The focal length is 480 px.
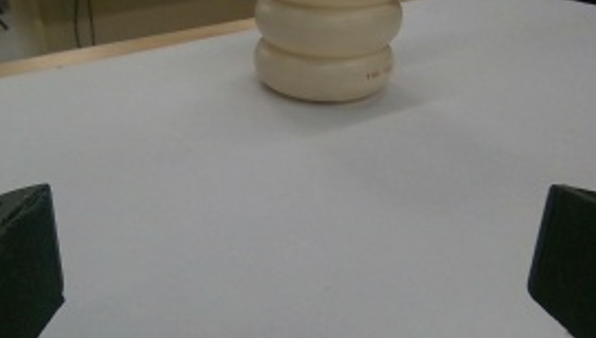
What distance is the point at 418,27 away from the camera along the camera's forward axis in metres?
0.52

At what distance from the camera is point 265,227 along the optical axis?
22.5cm

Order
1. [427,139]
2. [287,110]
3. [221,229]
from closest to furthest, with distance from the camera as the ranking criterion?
[221,229] → [427,139] → [287,110]

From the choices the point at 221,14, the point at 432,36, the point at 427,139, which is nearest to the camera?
the point at 427,139

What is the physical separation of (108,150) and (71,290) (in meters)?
0.11

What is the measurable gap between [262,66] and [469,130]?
146 millimetres

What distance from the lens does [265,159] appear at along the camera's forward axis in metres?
0.28

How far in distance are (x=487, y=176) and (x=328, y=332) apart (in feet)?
0.48

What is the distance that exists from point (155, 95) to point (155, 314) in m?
0.21

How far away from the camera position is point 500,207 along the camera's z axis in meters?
0.25

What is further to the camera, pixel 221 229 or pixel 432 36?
pixel 432 36

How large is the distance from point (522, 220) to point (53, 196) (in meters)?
0.23

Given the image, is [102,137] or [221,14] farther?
[221,14]

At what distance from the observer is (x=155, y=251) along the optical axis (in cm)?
20.5

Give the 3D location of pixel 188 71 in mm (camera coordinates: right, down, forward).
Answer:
(-91, -80, 388)

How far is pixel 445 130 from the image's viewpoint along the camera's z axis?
12.70 inches

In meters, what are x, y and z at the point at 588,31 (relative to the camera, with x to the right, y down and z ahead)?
(0.290, -0.138, 0.523)

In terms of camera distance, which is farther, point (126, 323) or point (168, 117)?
point (168, 117)

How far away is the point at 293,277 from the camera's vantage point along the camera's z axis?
0.20m

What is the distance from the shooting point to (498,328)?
185mm

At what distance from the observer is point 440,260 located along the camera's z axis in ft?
0.71

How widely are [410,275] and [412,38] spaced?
1.106 ft

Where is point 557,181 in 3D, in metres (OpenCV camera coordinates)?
(0.140, 0.007, 0.277)
